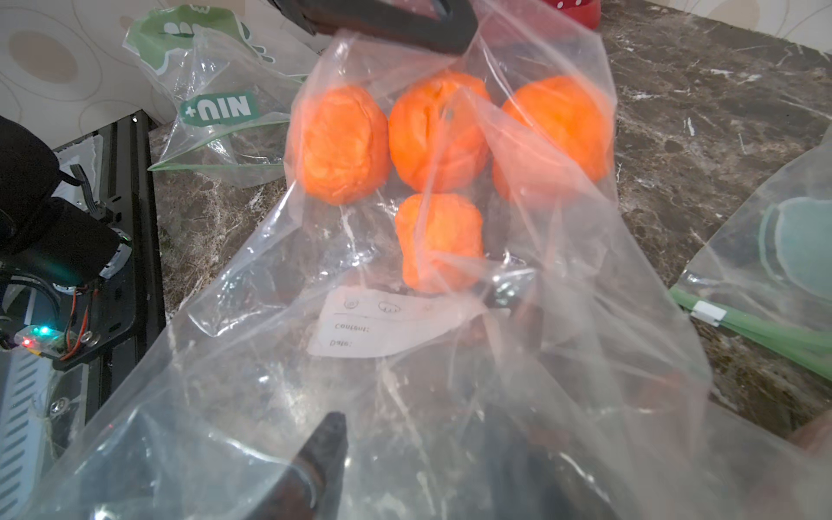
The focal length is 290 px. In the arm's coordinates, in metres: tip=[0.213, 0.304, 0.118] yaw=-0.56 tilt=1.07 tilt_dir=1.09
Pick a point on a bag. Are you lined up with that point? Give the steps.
Bag: pixel (455, 405)
Spot straight below the gripper: (440, 447)
Gap right in the image ≈ 0.011 m
Gap up in the image ≈ 0.022 m
Image right, in the arm's axes = (cos(yaw), sin(yaw)) = (cos(-0.56), sin(-0.56)) = (0.847, -0.531)
Image up, in the arm's axes = (-sin(yaw), cos(yaw)) = (0.531, 0.847)
Move = gap right × image right + gap up × image up = 0.011 × (0.847, -0.531) + 0.022 × (0.531, 0.847) = (0.021, 0.013) m
Target = tip + move = (0.213, 0.304) + (0.021, 0.013) = (0.234, 0.317) m
Length of the move = √(0.021² + 0.013²) = 0.025 m
Lined up (within 0.02 m)? 0.025 ≥ 0.02, so no
